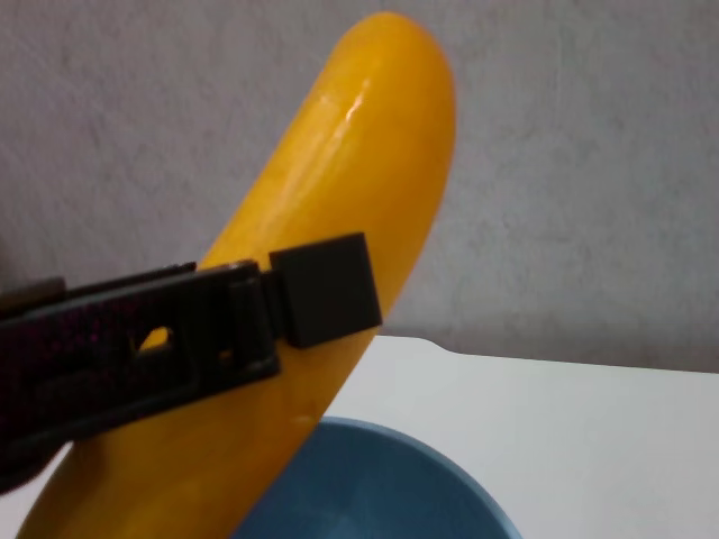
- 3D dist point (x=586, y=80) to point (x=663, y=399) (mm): 235
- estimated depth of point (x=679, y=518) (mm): 380
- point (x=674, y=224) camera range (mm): 506
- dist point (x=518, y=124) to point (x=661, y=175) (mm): 111
